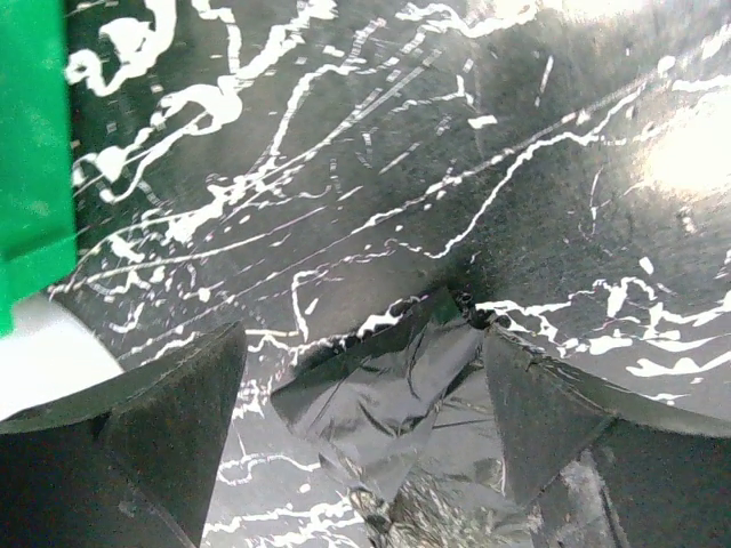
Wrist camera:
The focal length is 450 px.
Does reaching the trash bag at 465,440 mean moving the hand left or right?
right
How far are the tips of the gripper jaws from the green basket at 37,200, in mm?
182 mm
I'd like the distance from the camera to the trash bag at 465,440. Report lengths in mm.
221 mm
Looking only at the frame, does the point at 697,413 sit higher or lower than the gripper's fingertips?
lower
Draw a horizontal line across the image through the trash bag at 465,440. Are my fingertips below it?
no
